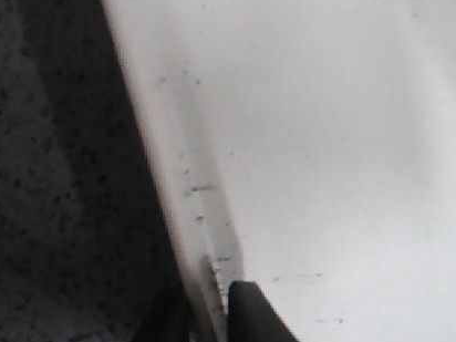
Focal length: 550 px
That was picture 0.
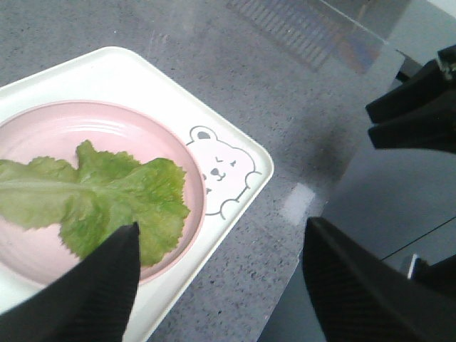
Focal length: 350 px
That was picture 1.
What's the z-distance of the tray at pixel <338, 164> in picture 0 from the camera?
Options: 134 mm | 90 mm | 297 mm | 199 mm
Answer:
134 mm
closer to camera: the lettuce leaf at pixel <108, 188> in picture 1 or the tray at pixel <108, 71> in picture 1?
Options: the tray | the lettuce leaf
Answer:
the lettuce leaf
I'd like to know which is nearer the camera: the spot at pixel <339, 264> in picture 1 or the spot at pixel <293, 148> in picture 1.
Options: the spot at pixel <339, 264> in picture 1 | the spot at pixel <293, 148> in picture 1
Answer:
the spot at pixel <339, 264> in picture 1
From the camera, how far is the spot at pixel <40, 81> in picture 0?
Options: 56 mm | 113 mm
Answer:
113 mm
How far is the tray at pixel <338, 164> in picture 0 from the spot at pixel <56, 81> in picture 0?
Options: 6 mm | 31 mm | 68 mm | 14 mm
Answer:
68 mm
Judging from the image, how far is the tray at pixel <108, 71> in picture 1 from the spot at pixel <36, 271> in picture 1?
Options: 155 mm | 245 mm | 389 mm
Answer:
245 mm
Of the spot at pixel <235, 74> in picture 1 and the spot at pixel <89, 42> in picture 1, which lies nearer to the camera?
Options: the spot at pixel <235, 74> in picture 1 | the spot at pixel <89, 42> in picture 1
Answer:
the spot at pixel <89, 42> in picture 1
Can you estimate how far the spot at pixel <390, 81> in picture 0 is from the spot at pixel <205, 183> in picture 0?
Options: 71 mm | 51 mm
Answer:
51 mm
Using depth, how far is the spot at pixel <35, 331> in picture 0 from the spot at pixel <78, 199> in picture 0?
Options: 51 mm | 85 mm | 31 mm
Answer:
31 mm
